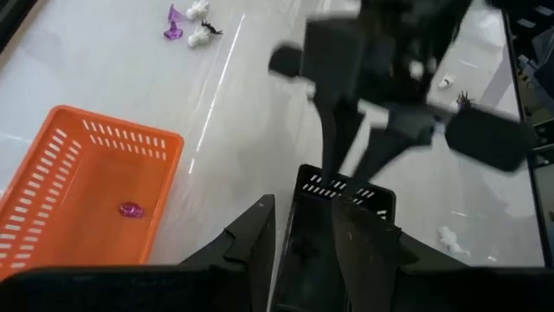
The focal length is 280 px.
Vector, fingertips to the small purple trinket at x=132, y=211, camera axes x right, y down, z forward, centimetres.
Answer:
(-15.7, 3.3, 16.9)
